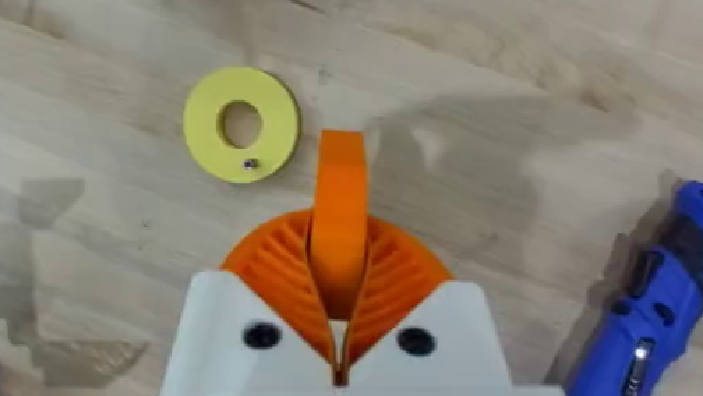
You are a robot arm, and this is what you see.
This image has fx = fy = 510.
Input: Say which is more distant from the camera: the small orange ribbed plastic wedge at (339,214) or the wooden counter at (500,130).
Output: The farther one is the wooden counter.
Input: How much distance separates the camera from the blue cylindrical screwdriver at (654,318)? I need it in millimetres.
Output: It's roughly 361mm from the lens.
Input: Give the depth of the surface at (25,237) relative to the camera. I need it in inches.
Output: Roughly 16.8in.
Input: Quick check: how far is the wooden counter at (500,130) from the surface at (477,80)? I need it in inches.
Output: My estimate is 1.6in.
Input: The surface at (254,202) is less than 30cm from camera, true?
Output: No
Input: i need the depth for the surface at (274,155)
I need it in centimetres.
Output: Its depth is about 38.8cm.
